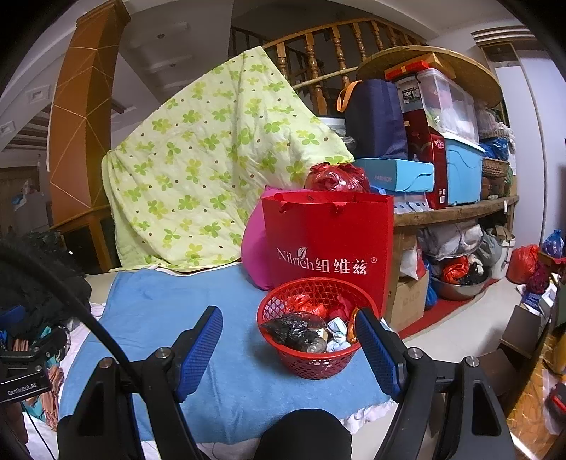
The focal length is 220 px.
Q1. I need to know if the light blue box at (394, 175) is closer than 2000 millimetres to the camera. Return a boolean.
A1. True

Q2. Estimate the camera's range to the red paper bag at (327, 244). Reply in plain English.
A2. The red paper bag at (327, 244) lies at roughly 482 millimetres from the camera.

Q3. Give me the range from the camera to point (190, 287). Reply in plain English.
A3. The range from the camera to point (190, 287) is 826 millimetres.

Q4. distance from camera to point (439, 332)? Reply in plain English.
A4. The picture puts point (439, 332) at a depth of 897 millimetres.

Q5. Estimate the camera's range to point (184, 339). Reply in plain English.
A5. Point (184, 339) has a depth from the camera of 87 millimetres.

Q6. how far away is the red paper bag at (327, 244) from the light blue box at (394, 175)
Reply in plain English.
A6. From the light blue box at (394, 175) to the red paper bag at (327, 244) it is 369 millimetres.

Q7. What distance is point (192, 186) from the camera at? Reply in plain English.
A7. In camera coordinates, point (192, 186) has a depth of 1154 millimetres.

